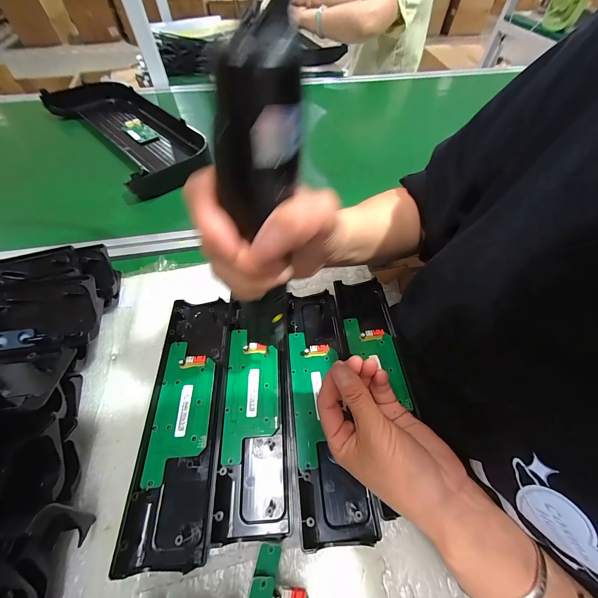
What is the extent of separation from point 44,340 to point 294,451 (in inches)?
10.26

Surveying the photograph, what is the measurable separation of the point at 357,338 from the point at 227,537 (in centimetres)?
22.1

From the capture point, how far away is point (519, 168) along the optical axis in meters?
0.179

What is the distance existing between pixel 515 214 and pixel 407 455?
17.3cm

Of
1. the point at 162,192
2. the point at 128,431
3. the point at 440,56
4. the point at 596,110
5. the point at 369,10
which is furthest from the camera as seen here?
the point at 440,56

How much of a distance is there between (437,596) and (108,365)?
0.378 m

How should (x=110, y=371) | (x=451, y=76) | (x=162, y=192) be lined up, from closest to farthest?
(x=110, y=371) < (x=162, y=192) < (x=451, y=76)

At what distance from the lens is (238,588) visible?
0.670 feet

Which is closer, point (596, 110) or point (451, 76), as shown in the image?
point (596, 110)

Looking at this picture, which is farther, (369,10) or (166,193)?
(369,10)

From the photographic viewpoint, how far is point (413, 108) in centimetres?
92.5

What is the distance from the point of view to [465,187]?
22.7 centimetres

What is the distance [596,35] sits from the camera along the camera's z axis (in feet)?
0.505

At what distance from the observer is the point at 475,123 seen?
0.748ft

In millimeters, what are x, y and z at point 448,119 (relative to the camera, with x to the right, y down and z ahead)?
(550, -660, 957)

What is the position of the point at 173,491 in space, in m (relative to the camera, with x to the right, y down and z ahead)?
(-0.114, 0.174, 0.235)

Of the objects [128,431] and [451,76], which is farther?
[451,76]

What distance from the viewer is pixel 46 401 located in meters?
0.212

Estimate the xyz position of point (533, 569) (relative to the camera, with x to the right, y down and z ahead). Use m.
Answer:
(0.140, 0.162, 0.156)

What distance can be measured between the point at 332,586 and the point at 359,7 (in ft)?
3.727

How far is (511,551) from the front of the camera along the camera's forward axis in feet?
0.515

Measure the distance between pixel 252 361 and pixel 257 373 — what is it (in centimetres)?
1.5

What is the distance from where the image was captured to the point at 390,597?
0.204 metres
